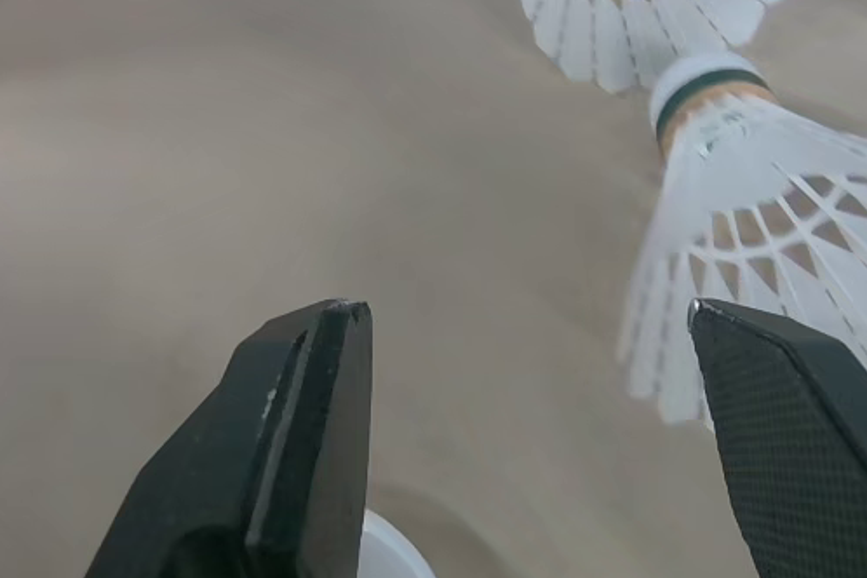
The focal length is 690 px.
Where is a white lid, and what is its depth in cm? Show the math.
Pixel: (690, 68)
Edges: (649, 104), (740, 55)
Size in pixels = √((740 - 649)² + (104 - 55)²) = 103 px
Physical size ≈ 2.2 cm
Depth = focal length · physical size / size in pixels = 690 · 2.2 / 103 = 14.7 cm
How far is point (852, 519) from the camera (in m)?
0.063
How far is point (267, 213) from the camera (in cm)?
17.4
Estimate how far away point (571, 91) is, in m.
0.178
